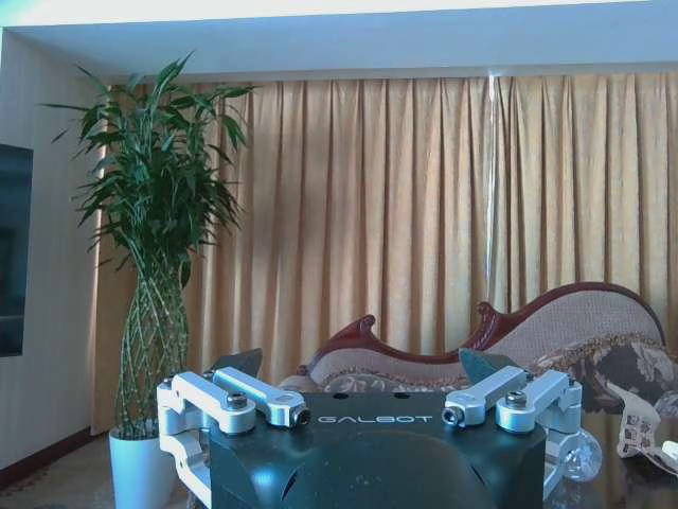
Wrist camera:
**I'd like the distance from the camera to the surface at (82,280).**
~258 centimeters

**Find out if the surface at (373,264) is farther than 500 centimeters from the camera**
No

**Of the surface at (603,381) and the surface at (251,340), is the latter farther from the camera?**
Yes

